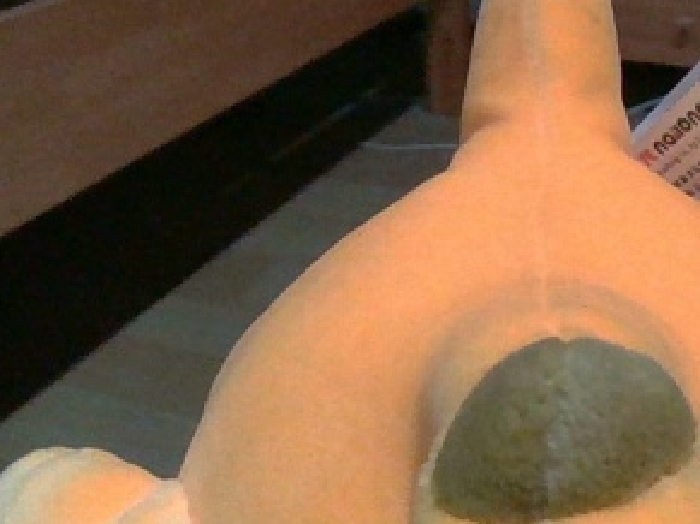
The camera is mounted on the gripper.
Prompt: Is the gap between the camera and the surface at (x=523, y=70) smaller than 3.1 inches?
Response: no

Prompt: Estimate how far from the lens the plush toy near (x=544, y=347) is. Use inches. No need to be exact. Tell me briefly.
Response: 3 inches or so.

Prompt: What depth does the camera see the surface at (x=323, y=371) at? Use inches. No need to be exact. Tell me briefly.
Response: Its depth is about 5 inches.

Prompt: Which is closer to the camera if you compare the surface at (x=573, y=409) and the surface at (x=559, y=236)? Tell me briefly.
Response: The surface at (x=573, y=409) is closer to the camera.

